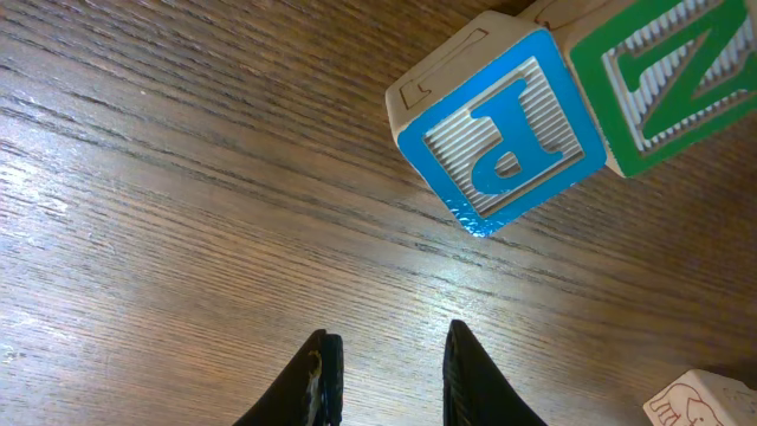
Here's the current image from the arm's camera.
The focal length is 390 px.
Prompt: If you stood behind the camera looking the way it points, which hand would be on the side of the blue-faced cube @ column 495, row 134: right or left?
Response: right

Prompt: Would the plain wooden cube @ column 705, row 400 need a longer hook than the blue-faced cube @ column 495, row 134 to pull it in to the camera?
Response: yes

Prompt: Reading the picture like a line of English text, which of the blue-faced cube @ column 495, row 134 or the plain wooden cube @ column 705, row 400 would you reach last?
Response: the plain wooden cube

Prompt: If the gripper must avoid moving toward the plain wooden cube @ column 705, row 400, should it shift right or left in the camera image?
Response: left

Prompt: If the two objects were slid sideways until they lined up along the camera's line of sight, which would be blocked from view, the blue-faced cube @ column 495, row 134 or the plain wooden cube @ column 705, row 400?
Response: the plain wooden cube

